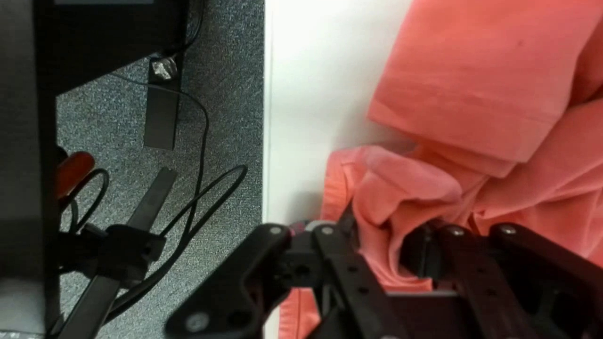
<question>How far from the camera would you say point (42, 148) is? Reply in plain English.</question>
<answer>Maybe 0.15 m.</answer>
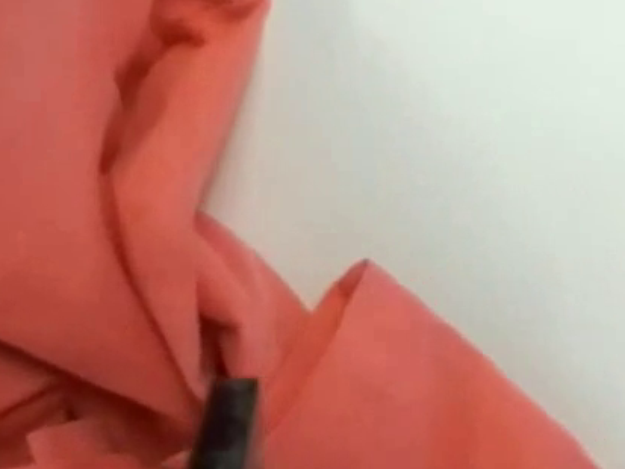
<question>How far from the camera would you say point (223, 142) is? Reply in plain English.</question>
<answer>Maybe 0.28 m.</answer>
